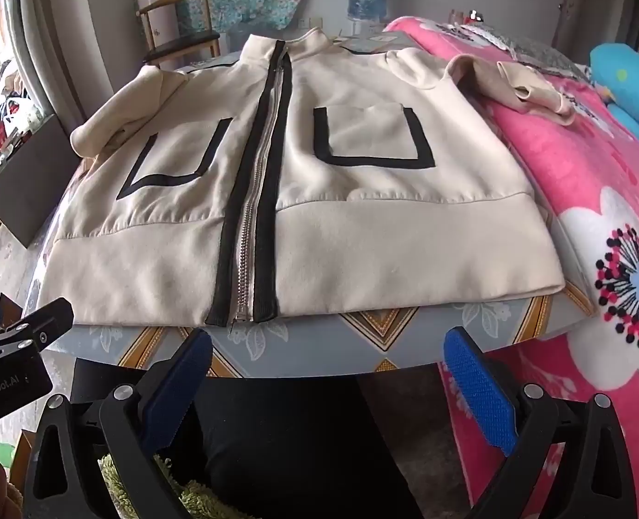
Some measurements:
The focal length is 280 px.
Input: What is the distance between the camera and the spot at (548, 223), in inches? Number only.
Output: 6.5
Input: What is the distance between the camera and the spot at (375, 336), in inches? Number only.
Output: 5.2
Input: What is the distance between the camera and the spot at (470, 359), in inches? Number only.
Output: 3.2
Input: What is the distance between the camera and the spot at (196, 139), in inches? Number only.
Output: 8.0
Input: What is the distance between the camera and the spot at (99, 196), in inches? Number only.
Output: 6.6
